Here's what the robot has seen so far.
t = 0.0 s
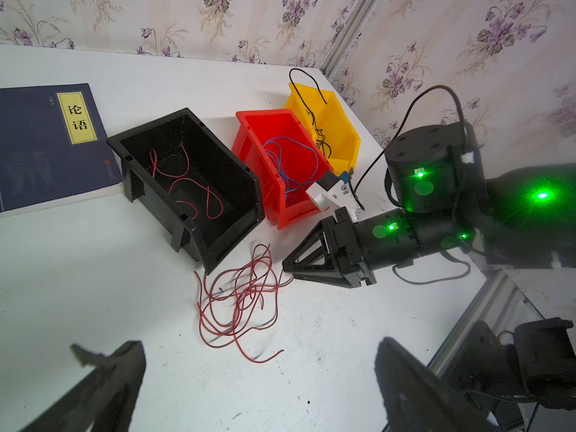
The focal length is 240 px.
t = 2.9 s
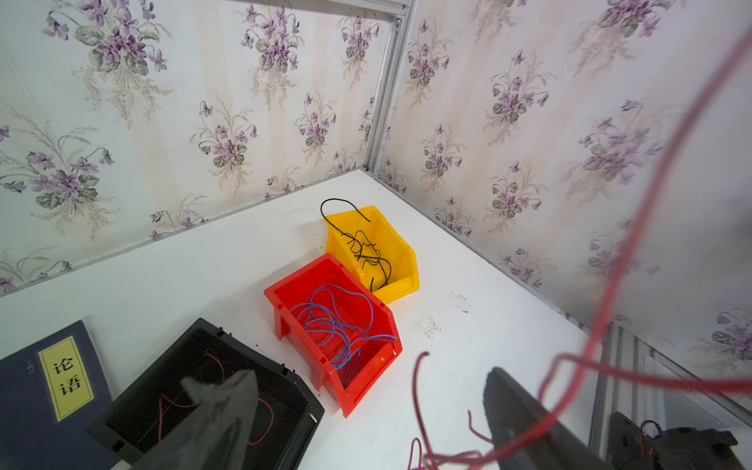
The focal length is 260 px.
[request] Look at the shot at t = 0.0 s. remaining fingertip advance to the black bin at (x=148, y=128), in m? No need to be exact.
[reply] 0.25 m
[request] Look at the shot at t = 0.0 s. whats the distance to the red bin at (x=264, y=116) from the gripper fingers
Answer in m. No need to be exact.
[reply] 0.38 m
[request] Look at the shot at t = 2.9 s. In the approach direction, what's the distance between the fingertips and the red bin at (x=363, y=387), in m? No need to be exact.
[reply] 0.16 m
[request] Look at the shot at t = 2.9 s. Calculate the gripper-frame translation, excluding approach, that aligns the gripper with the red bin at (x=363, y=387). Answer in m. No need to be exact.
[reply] left by 0.01 m, down by 0.24 m
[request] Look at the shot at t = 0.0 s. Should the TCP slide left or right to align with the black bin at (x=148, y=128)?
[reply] left
